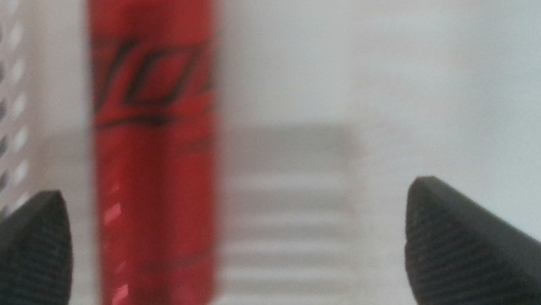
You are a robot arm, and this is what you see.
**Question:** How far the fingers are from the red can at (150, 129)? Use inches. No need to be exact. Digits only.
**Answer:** 3

